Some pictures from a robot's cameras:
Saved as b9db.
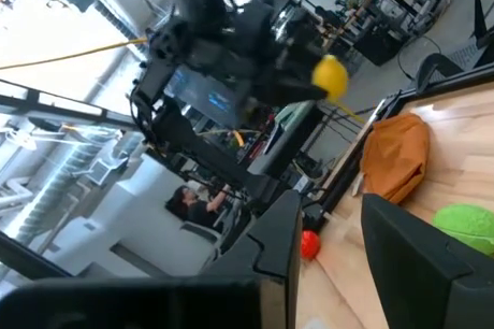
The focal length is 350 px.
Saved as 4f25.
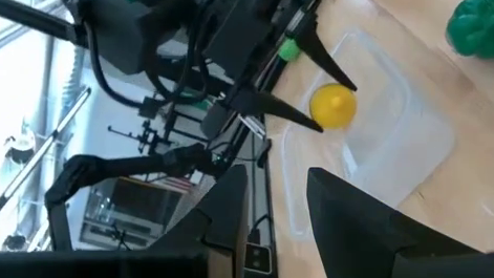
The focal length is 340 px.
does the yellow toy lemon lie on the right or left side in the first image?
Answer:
Right
